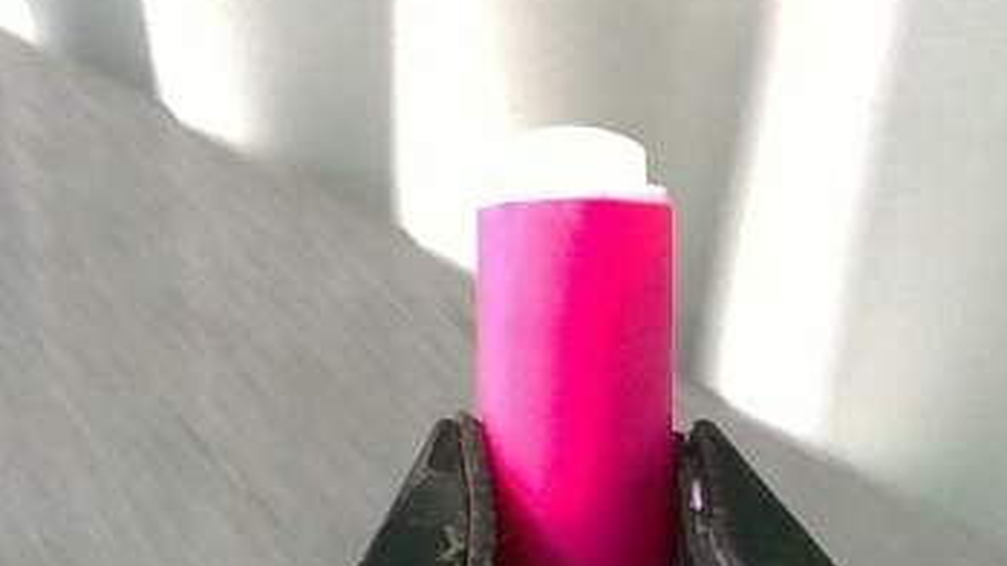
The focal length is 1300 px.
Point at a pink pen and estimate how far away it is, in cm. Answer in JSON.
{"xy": [575, 223], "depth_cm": 9.0}
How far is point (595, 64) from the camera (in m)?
0.453
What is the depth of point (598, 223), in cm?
9.0
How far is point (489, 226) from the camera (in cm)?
9.4
